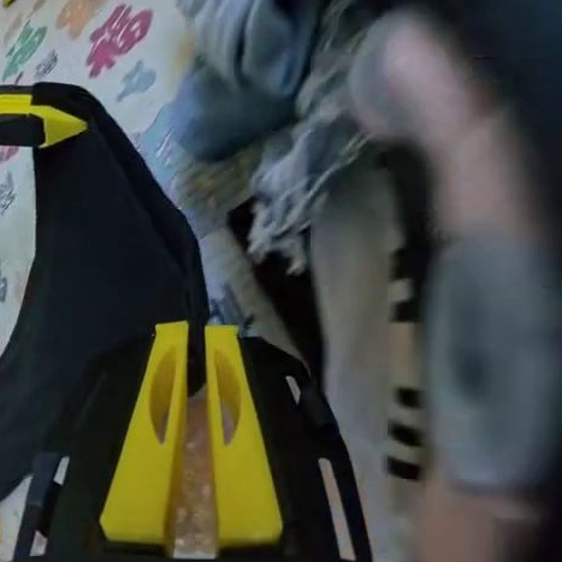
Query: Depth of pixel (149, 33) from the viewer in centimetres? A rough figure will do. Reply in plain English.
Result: Measured from the camera, pixel (149, 33) is 33 cm away.
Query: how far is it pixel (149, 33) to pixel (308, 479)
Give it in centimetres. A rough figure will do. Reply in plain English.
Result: The direct distance between pixel (149, 33) and pixel (308, 479) works out to 46 cm.
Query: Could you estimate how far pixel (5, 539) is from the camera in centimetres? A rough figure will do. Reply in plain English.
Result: The range from the camera to pixel (5, 539) is 37 cm.
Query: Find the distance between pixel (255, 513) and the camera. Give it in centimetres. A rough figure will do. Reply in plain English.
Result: Looking through the camera, pixel (255, 513) is about 6 cm away.
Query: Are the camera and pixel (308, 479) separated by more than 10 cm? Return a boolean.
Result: False
